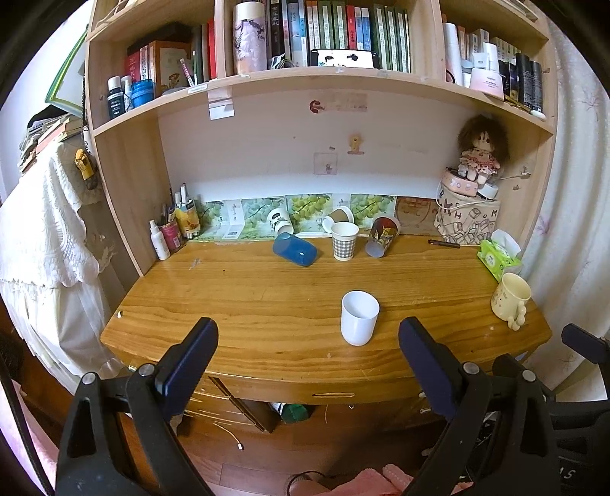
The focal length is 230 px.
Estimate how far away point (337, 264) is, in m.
0.593
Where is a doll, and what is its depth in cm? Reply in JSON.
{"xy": [481, 140], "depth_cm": 48.1}
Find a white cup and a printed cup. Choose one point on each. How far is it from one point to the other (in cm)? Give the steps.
White cup: pixel (358, 307), depth: about 38.9 cm
Printed cup: pixel (342, 214), depth: about 69.7 cm
Difference in the image plane: about 21.4 cm
Depth difference = 69.7 - 38.9 = 30.8 cm
Straight-line distance = sqrt(difference in the image plane^2 + depth difference^2) = sqrt(21.4^2 + 30.8^2) = 37.5 cm
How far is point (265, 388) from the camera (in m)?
0.389
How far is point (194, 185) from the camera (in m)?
0.715
